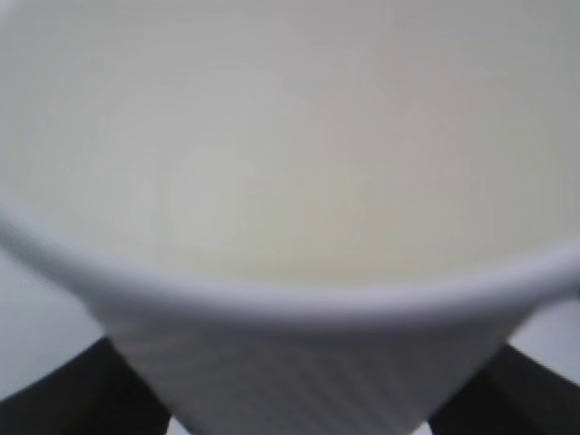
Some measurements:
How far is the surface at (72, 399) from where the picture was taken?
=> I'd estimate 2.7 inches.
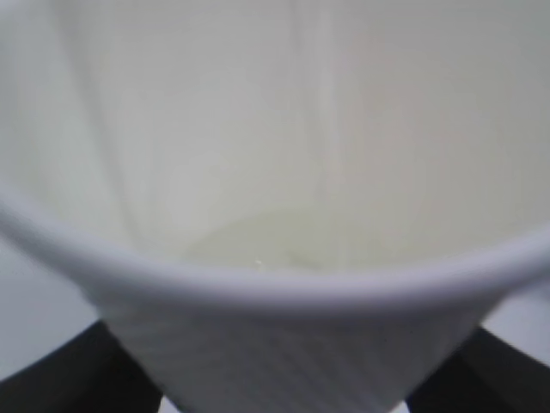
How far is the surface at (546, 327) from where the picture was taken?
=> I'd estimate 12.7 inches.
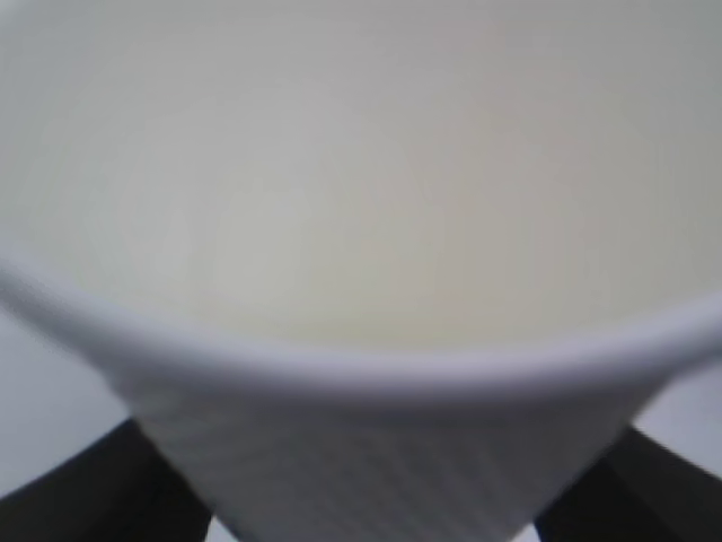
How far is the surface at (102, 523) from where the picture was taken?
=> I'd estimate 2.5 inches.
